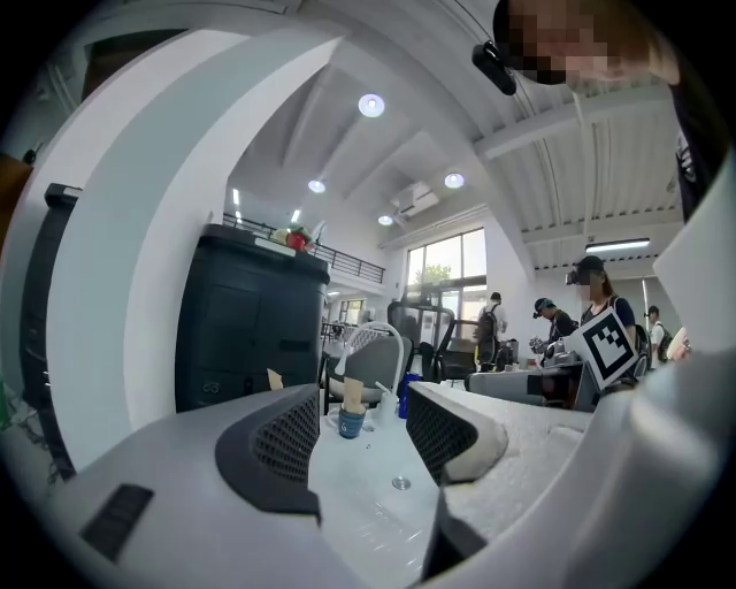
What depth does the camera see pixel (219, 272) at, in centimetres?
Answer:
It's 42.7 cm away.
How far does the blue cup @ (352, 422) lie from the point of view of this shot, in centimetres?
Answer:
I'd estimate 42.4 cm.
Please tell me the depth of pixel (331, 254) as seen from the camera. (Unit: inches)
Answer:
251.8 in.
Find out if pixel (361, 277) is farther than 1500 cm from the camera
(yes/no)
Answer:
no
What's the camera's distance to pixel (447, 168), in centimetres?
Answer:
Roughly 421.4 cm from the viewpoint.
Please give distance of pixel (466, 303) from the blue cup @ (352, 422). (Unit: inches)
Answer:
About 222.3 in.
